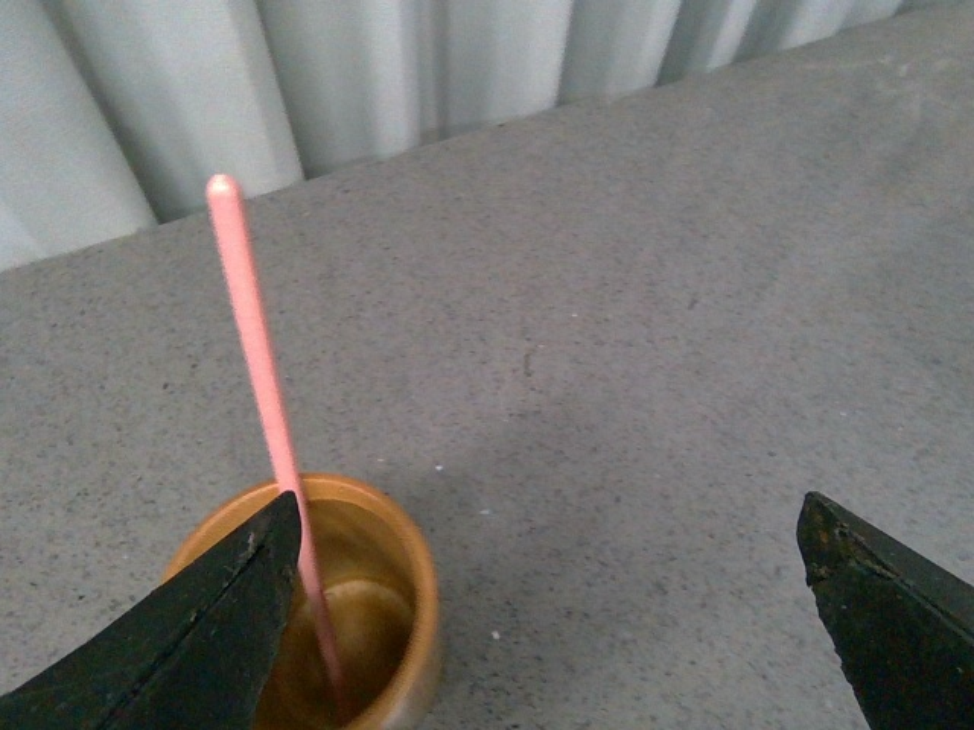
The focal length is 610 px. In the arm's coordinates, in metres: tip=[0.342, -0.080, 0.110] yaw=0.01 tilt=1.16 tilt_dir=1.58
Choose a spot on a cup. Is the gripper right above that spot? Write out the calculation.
Cup: at (373, 551)
Going straight down, the gripper lands at: (497, 702)
Gap right in the image ≈ -0.051 m
Gap up in the image ≈ 0.043 m
Image right, in the arm's axes = (cos(yaw), sin(yaw)) = (cos(0.01), sin(0.01)) = (1.000, 0.010)
Image up, in the arm's axes = (-sin(yaw), cos(yaw)) = (-0.010, 1.000)
Move = gap right × image right + gap up × image up = -0.051 × (1.000, 0.010) + 0.043 × (-0.010, 1.000) = (-0.051, 0.042) m
Goal = tip + move = (0.342, -0.080) + (-0.051, 0.042) = (0.291, -0.038) m
Length of the move = √((-0.051)² + 0.042²) = 0.066 m
Lined up (within 0.02 m)? 0.066 ≥ 0.02, so no
